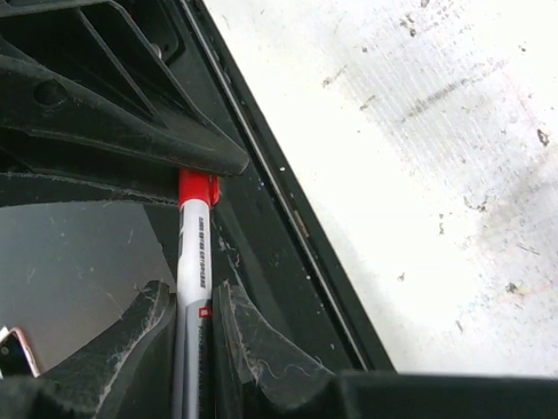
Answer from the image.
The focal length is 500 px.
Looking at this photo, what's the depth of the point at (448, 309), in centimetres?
36.3 centimetres
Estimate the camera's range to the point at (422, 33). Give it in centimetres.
36.4 centimetres
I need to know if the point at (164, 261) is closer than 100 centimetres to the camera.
Yep
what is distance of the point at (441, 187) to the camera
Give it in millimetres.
362 millimetres
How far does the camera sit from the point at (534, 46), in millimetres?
333 millimetres
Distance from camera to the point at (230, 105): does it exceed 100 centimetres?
Nope
